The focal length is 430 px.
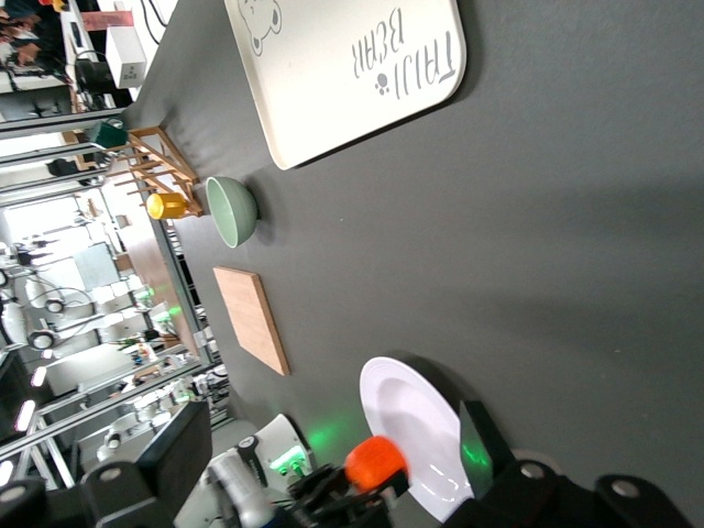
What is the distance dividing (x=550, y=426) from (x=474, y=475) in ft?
0.918

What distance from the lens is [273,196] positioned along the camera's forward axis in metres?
0.693

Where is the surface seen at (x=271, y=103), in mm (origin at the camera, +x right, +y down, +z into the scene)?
(-117, -222, 584)

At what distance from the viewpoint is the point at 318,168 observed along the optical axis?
545 mm

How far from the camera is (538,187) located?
0.983 ft

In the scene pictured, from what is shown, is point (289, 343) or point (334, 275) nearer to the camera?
point (334, 275)

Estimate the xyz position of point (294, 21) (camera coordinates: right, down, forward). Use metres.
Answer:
(-0.069, -0.275, 0.476)

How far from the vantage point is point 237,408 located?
1610 mm

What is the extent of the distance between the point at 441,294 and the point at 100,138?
1091mm

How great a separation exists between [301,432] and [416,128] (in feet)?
2.833

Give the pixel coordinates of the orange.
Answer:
[376,462]

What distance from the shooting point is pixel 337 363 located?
70.7 cm

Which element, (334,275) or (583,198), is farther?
(334,275)

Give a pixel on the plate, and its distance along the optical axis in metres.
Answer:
(413, 424), 0.545 metres

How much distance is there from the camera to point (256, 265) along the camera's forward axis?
885mm

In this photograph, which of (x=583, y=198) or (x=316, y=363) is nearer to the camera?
(x=583, y=198)

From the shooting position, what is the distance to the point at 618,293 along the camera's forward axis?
0.277m

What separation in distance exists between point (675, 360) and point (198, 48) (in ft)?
2.667

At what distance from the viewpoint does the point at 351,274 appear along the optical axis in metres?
0.567
